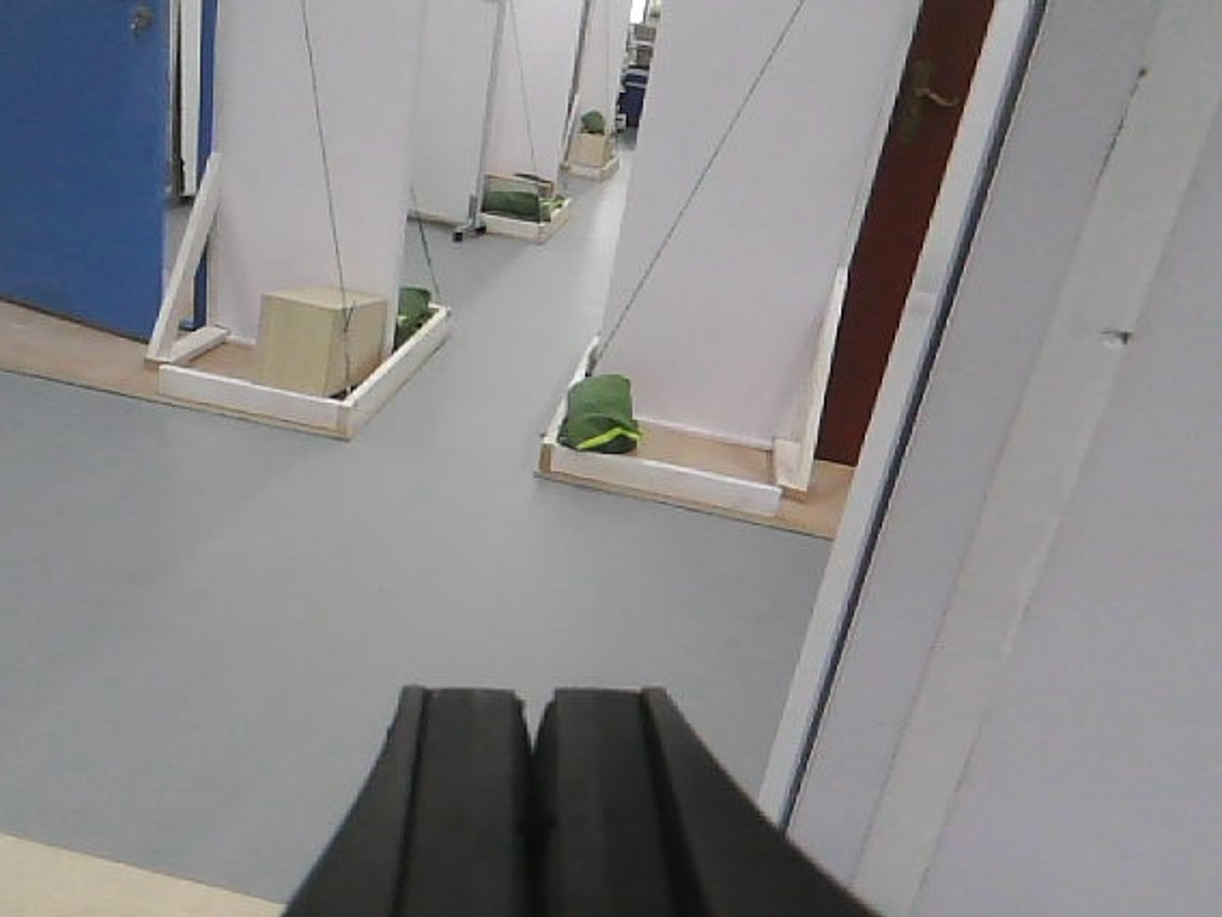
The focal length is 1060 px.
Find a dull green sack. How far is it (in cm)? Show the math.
Location: (599, 425)
Opposite edges: (566, 414), (631, 414)
Apparent size = 631 − 566 = 65 px
Actual size ≈ 17.4 cm
Depth = focal length × actual size ÷ apparent size = 1060 × 17.4 ÷ 65 = 283.8 cm
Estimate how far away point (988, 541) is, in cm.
42.3
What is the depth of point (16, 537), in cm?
211.1
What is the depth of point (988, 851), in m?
0.483
